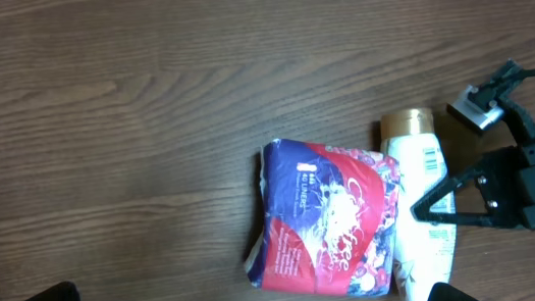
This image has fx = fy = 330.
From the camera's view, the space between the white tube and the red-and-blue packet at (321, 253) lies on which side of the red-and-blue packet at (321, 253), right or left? Right.
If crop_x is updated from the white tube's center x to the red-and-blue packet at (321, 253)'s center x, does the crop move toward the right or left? Left.
